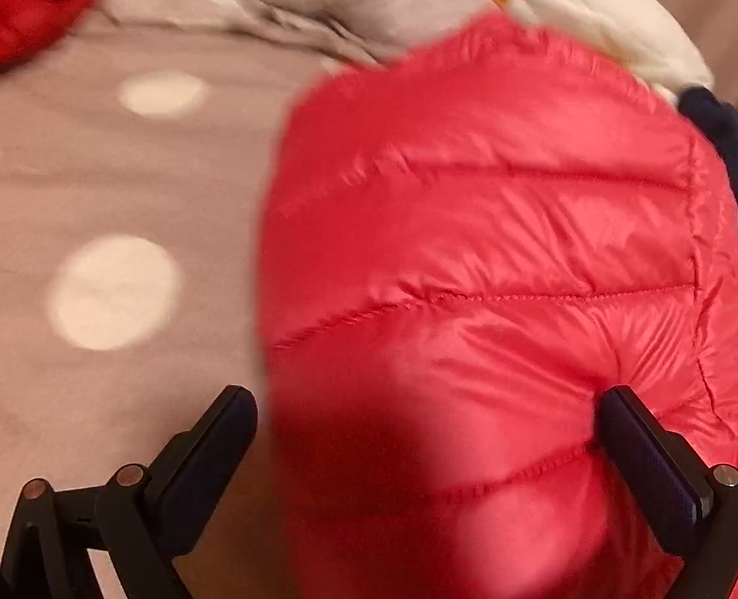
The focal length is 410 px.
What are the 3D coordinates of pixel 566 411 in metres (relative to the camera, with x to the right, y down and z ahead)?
(0.052, 0.031, 0.096)

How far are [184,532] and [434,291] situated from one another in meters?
0.086

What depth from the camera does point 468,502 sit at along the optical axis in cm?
8.8

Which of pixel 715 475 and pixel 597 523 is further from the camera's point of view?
pixel 597 523

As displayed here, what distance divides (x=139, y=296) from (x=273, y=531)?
119mm

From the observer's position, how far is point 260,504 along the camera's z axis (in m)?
0.143

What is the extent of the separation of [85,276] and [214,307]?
72 millimetres

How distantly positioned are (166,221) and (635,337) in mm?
220

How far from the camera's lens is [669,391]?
0.105 metres

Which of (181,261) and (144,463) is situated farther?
(181,261)

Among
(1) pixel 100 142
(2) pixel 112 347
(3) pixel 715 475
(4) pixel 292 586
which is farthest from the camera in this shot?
(1) pixel 100 142

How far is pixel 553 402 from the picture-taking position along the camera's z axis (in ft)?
0.316

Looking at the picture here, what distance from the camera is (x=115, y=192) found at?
0.195 meters

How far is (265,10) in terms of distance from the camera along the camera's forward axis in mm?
351

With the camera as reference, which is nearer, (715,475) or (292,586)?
(715,475)

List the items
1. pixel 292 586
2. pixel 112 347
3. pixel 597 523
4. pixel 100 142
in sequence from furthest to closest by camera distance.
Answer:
pixel 100 142 > pixel 112 347 > pixel 292 586 > pixel 597 523

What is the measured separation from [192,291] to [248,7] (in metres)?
0.364

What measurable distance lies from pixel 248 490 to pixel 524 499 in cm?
10.8

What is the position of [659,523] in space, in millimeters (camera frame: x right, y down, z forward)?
(62, 52, 63)

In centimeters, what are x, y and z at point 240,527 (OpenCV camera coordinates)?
(-5.3, 8.9, 13.5)

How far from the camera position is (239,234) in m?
0.208

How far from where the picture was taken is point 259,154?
24.4 centimetres

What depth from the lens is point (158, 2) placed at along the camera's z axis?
1.042 ft
